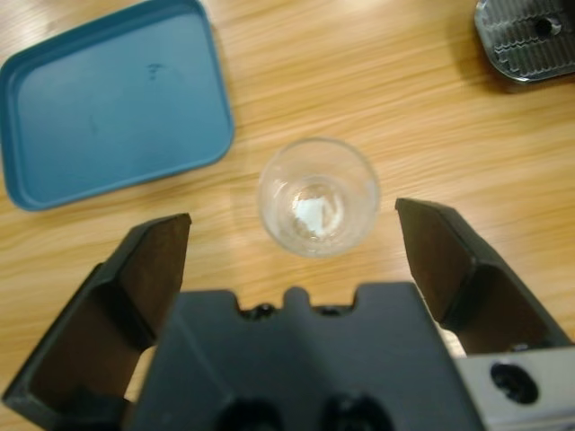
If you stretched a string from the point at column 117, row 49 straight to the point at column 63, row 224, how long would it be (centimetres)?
18.3
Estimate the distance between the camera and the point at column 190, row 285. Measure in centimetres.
25.2
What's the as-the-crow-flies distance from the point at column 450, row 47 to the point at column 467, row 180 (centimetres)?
11.9
